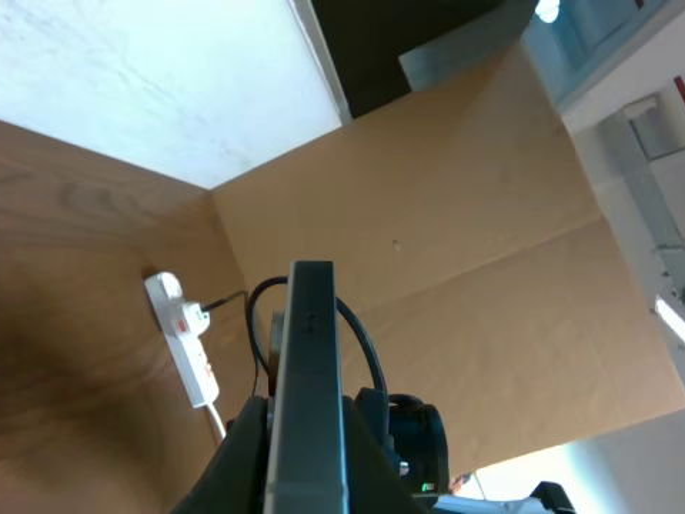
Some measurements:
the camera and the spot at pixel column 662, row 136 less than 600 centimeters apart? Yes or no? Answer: Yes.
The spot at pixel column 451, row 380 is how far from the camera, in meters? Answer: The spot at pixel column 451, row 380 sits 1.00 meters from the camera.
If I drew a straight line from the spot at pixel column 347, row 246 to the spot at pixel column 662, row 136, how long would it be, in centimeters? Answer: Measured point to point, the spot at pixel column 347, row 246 and the spot at pixel column 662, row 136 are 247 centimeters apart.
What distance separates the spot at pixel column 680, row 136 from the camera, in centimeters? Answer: The spot at pixel column 680, row 136 is at a depth of 258 centimeters.
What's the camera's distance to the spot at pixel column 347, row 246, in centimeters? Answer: The range from the camera to the spot at pixel column 347, row 246 is 104 centimeters.
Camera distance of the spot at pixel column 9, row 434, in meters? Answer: Along the camera's viewing axis, the spot at pixel column 9, row 434 is 0.37 meters out.
